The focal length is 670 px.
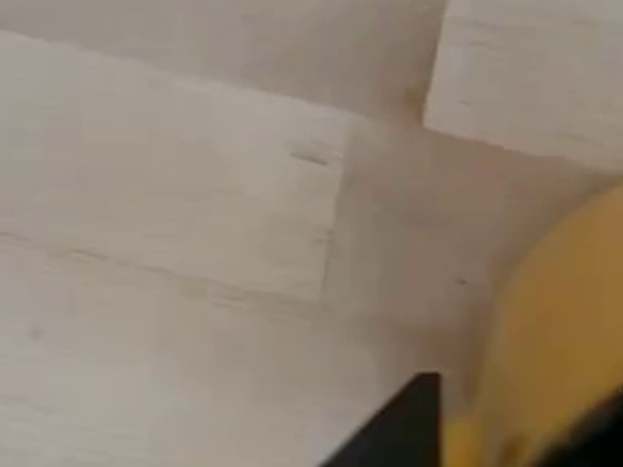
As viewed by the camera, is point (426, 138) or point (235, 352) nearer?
point (426, 138)

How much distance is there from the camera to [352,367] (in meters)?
0.17

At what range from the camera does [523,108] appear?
139 millimetres

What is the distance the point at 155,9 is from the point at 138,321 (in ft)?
0.24

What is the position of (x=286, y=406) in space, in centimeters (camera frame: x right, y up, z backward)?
(-0.6, -4.5, -17.4)

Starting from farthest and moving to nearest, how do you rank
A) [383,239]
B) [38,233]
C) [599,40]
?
[38,233]
[383,239]
[599,40]

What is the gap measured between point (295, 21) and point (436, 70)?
0.104 feet

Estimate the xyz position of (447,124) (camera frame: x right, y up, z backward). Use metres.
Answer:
(0.030, 0.024, -0.144)

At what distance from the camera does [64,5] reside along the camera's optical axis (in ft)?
0.52

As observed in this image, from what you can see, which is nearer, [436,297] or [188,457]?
[436,297]

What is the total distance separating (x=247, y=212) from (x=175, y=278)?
0.03 metres

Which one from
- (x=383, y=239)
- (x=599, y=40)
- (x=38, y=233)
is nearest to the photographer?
(x=599, y=40)

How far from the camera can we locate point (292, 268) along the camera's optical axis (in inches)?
6.40

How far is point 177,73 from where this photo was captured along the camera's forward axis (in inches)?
6.15

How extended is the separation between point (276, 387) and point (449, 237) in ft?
0.20

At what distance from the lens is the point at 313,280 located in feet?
0.53

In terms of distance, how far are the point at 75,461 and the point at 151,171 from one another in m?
0.09

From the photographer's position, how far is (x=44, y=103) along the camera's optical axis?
6.54 inches

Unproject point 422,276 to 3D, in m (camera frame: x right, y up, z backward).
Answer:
(0.027, -0.010, -0.155)

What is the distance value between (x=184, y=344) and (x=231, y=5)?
0.08 metres

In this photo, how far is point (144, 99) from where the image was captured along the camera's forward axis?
160 mm

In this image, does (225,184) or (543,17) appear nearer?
(543,17)

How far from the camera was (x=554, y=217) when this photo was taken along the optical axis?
14.4 cm
